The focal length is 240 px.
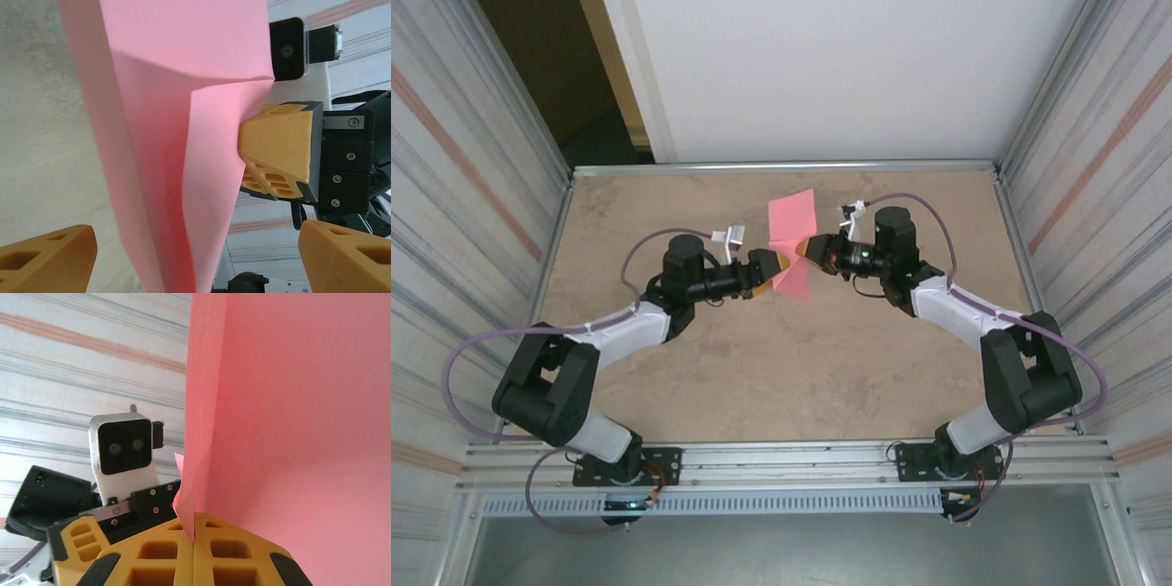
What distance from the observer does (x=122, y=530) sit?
17.9 cm

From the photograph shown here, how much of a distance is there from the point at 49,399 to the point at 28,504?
491 millimetres

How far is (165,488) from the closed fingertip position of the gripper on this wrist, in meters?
0.108

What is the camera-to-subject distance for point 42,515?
0.705 feet

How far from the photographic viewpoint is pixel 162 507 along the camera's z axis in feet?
0.641

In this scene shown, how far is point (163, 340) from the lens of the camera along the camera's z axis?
26.42 inches

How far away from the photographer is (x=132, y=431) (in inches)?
7.19

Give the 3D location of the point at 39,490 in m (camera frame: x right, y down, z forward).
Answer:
(-0.139, 0.047, 0.214)

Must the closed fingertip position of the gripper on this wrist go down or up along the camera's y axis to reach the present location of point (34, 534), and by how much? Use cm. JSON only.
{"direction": "down", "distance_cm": 5.6}

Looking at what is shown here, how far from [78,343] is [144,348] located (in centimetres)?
16.7

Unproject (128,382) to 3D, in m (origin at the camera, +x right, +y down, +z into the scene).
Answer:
(-0.183, -0.154, 0.664)

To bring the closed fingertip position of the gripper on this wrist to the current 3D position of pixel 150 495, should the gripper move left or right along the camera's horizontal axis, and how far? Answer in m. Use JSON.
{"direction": "left", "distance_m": 0.035}

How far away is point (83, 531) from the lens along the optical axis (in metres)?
0.143

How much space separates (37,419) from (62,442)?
0.082m

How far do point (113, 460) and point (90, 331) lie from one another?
56.2cm

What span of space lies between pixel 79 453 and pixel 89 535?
583 mm

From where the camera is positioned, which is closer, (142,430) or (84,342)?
(142,430)

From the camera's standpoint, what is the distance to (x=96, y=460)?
17.9 cm

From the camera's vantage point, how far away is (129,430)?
0.595 ft

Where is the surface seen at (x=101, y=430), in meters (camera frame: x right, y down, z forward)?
(-0.066, -0.005, 0.170)

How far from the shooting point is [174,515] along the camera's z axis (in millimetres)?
201

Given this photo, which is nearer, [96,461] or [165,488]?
[96,461]

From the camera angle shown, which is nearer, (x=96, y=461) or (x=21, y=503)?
(x=96, y=461)

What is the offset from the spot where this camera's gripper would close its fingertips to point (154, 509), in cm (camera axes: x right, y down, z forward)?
(-3.2, 2.3, 9.8)

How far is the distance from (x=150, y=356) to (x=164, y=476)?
1.164 feet

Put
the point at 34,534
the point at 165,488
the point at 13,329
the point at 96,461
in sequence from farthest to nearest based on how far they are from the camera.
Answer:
the point at 13,329 > the point at 34,534 > the point at 165,488 > the point at 96,461

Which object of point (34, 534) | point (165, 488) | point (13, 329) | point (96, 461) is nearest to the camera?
point (96, 461)
